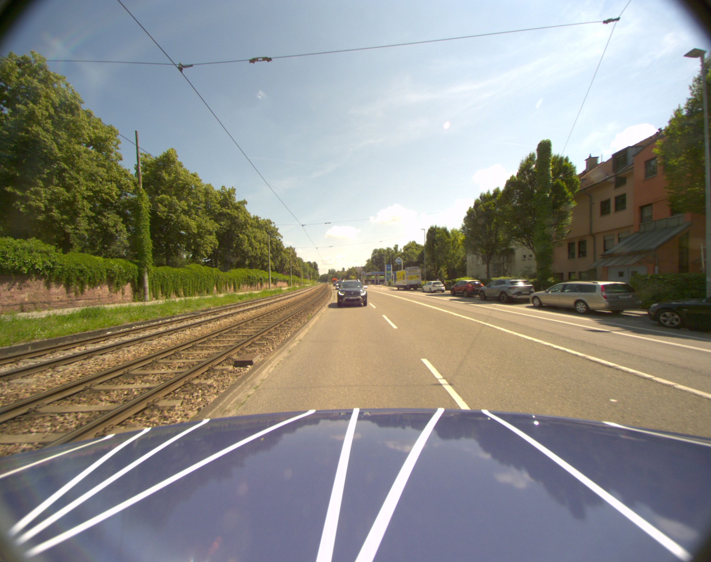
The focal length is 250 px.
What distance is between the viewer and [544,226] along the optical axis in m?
18.4

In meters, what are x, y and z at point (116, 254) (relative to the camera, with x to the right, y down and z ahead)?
(-36.48, -4.48, 37.83)

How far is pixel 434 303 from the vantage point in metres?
16.4

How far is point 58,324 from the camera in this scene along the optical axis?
8.22m

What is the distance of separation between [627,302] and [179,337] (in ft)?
56.3

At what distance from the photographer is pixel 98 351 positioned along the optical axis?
6.59 m

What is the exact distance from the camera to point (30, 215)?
14.3m

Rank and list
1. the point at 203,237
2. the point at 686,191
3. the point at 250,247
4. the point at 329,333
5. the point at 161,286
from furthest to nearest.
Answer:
the point at 250,247
the point at 203,237
the point at 161,286
the point at 686,191
the point at 329,333

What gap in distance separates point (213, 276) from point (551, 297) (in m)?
29.6

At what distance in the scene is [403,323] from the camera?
9.27 metres

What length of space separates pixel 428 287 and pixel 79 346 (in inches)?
1187

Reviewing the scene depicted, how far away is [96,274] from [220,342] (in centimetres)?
1417

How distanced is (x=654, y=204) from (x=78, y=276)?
34134 mm

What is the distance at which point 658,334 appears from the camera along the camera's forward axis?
767 cm

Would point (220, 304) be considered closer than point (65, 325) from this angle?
No

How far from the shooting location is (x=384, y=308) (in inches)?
564

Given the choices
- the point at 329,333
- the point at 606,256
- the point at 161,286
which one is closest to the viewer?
the point at 329,333

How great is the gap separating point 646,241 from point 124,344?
25200mm

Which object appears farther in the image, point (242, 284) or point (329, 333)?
point (242, 284)

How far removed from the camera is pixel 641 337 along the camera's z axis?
7.24 m

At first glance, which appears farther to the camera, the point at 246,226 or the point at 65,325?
the point at 246,226

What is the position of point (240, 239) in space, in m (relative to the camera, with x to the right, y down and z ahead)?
(-16.91, -6.31, 36.13)

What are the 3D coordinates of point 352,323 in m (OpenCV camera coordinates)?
(-0.18, 1.53, 9.57)
